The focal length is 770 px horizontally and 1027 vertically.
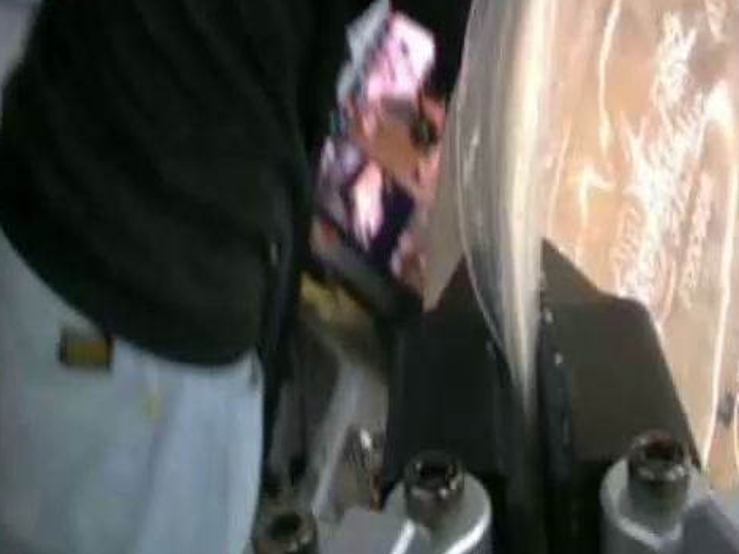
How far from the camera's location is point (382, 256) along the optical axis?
1447mm

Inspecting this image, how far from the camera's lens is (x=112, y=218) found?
2.293 ft

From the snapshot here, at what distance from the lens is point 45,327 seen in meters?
0.75

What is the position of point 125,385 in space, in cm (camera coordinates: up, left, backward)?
(-8.1, 23.5, -78.1)

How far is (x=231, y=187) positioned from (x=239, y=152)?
2.7 cm

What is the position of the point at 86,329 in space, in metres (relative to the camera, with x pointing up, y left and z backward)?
(-0.037, 0.264, -0.755)

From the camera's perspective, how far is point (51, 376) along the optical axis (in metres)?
0.77

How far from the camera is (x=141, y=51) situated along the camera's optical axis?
2.112 ft

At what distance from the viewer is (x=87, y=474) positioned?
0.80m

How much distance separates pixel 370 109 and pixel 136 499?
2.693ft

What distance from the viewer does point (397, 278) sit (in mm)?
1426

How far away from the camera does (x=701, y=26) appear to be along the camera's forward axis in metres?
0.18

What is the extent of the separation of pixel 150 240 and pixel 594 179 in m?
0.59

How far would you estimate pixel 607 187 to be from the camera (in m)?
0.18

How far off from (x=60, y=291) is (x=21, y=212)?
6.3 cm

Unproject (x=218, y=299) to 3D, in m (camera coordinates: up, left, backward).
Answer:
(-0.017, 0.142, -0.763)
